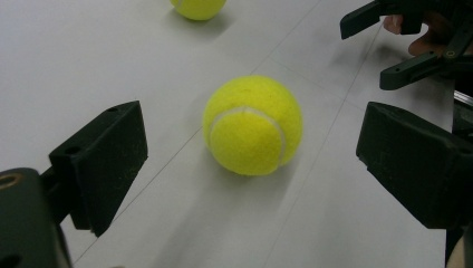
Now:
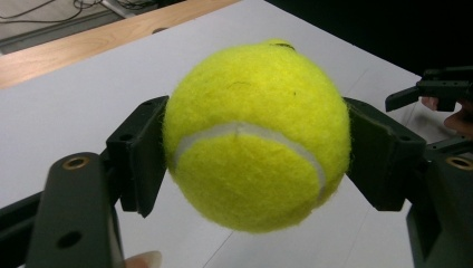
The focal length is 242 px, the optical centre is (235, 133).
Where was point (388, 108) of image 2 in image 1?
[344, 35]
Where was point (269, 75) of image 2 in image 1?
moved
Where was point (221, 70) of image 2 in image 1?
moved
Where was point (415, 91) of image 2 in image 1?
[375, 5]
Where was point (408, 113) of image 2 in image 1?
[369, 44]
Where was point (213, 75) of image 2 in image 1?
moved
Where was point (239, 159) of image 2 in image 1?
moved
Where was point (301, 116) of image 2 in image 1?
moved
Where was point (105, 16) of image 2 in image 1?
out of view
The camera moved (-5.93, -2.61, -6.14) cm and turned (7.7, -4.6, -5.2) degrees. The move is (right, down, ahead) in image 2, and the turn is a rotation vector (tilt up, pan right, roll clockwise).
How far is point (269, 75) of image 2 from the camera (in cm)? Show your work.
Same point in image 1: it moved, so can't triangulate
Depth ≈ 7.3 cm
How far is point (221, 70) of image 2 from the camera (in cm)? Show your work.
Same point in image 1: it moved, so can't triangulate
Depth ≈ 7.6 cm
